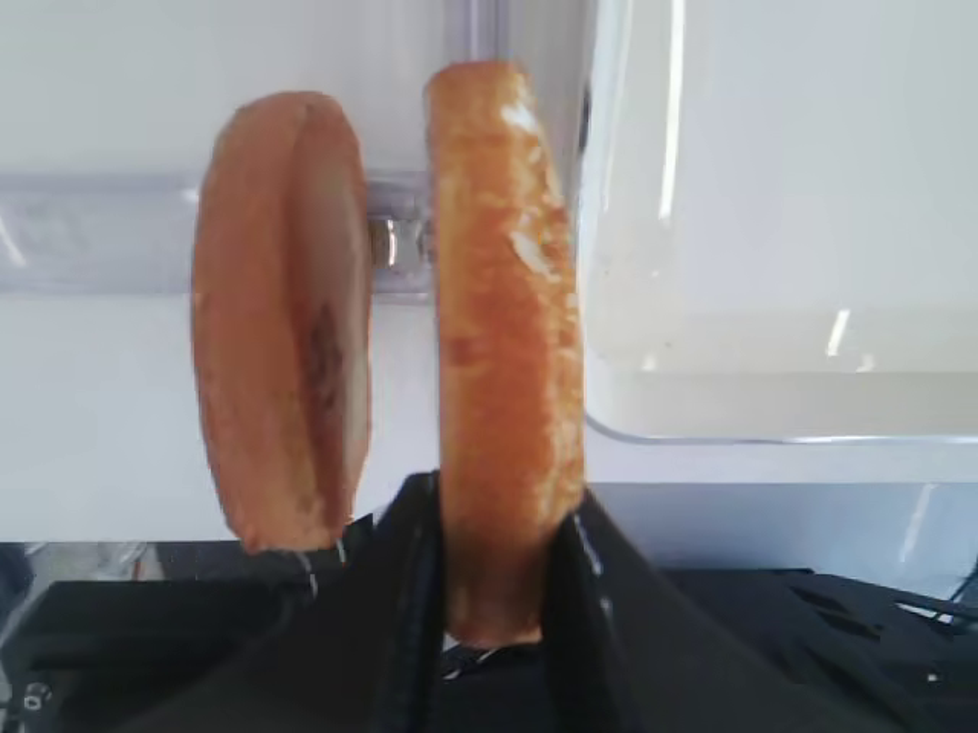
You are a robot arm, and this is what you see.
I'm curious how wide the bun halves is. Report lengths in cm. Number only.
1.7

Let me know the length of the bun halves. Report lengths in cm. Number only.
7.9

